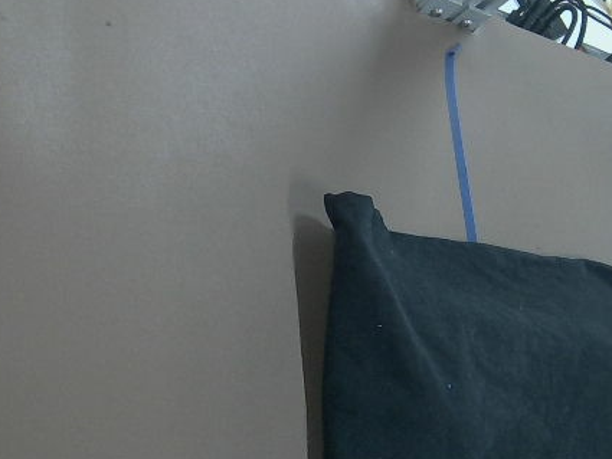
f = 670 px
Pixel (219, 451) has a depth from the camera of 14 inches.
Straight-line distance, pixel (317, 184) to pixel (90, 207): 6 inches.
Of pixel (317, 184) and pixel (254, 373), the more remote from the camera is pixel (317, 184).
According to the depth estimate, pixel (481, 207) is 21 inches from the camera.
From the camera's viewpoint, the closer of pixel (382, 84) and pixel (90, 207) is pixel (90, 207).
